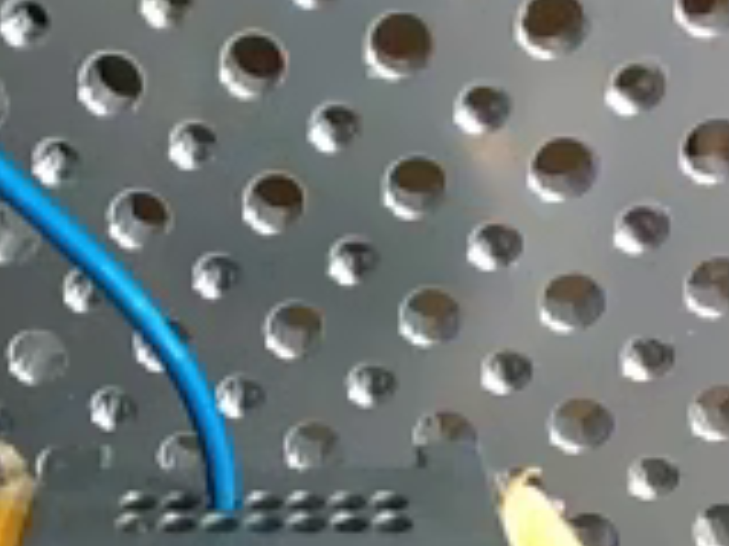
Q1. How far is point 483,153 from where the picture was taken? No need to be exact.
A1. That's 19 cm.

Q2. If I'm looking through this camera, how far away is point 607,130? No need to be exact.
A2. Roughly 19 cm.

Q3. Point 350,291 to point 483,153, how far? No need to be exact.
A3. Just about 3 cm.

Q4. Range to point 350,291? No need to be exact.
A4. That's 20 cm.

